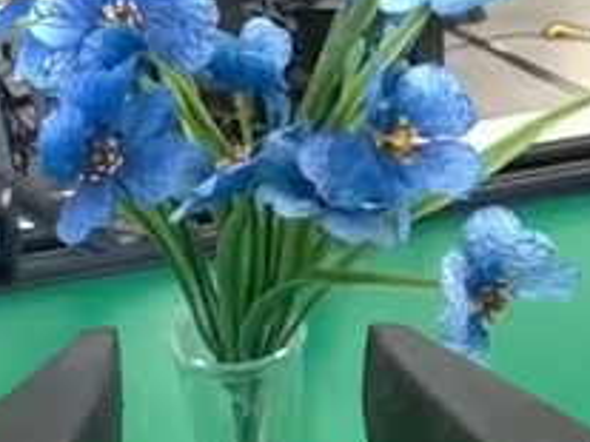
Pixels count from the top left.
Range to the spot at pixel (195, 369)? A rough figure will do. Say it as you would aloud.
Thirty centimetres.

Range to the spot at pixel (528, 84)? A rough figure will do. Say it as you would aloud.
Three hundred thirty-six centimetres.

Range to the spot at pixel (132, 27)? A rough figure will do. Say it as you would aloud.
Seventeen centimetres.

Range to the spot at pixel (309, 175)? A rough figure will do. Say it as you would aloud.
Eighteen centimetres.

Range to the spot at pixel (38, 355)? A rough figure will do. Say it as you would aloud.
Fifty-eight centimetres.

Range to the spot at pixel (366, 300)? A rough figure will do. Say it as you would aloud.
Sixty-one centimetres.

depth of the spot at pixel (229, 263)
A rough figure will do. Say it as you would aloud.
Twenty-seven centimetres.

